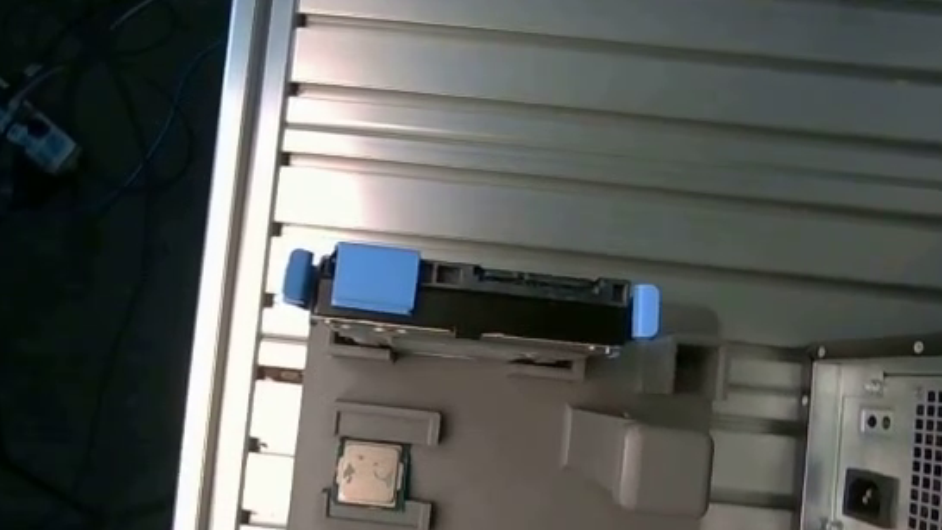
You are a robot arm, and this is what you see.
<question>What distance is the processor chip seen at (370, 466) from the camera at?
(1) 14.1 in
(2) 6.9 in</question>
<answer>(1) 14.1 in</answer>
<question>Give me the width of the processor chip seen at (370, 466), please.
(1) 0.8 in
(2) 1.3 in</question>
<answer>(2) 1.3 in</answer>
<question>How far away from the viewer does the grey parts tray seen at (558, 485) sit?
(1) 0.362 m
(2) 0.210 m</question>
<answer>(1) 0.362 m</answer>
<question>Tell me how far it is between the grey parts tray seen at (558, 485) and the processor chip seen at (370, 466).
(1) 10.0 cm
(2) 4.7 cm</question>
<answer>(1) 10.0 cm</answer>
